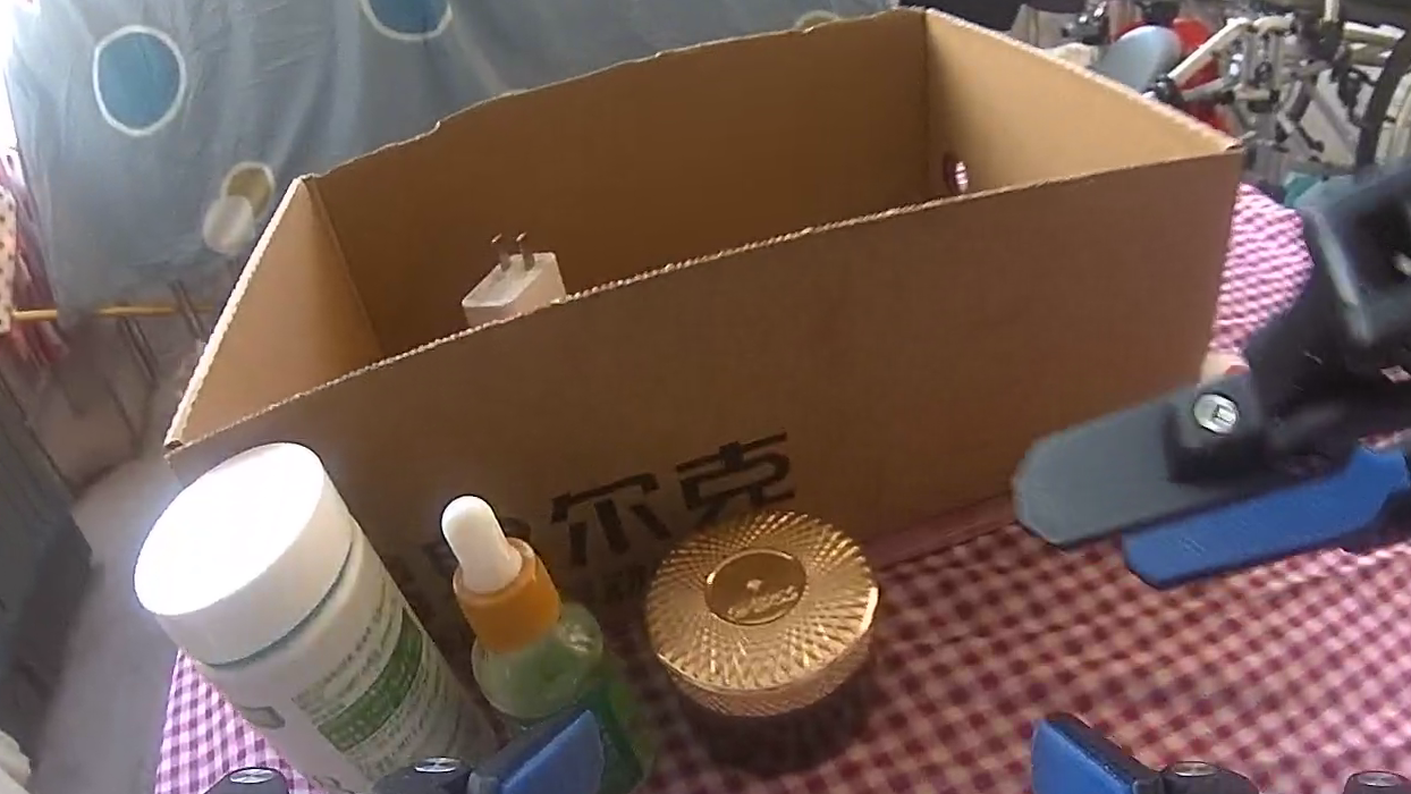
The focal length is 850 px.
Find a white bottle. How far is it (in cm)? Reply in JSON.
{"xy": [261, 576], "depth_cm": 13.0}
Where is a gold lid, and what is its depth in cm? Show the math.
Position in the image: (759, 613)
Opposite edges: (654, 652), (874, 578)
Size in the image = √((874 - 654)² + (652 - 578)²) = 232 px
Actual size ≈ 5.3 cm
Depth = focal length · actual size / size in the image = 850 · 5.3 / 232 = 19.4 cm
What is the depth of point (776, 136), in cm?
36.3
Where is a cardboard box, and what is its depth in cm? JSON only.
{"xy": [854, 259], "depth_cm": 18.9}
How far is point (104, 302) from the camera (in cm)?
118.5
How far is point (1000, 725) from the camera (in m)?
0.209
